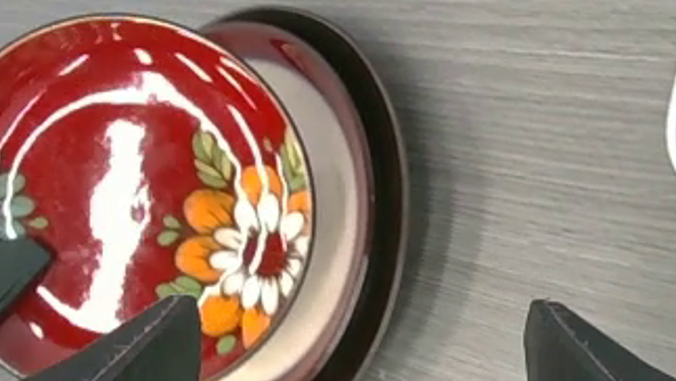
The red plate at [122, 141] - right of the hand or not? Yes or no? no
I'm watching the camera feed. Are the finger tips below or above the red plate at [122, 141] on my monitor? below
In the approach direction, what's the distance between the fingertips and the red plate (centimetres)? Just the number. 15.5
